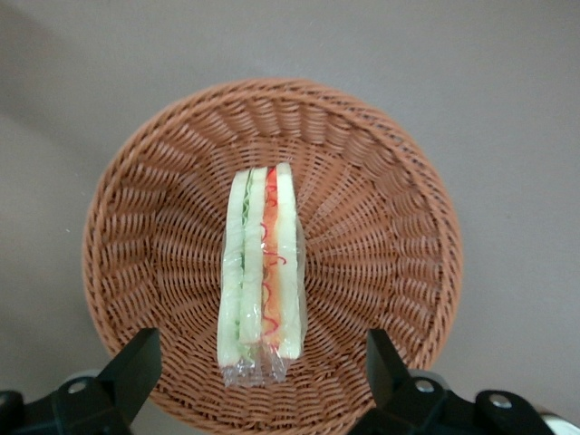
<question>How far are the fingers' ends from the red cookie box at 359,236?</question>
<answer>not in frame</answer>
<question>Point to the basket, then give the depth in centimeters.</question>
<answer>389,180, 28.1 cm</answer>
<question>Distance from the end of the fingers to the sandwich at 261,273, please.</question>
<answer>about 6.1 cm</answer>
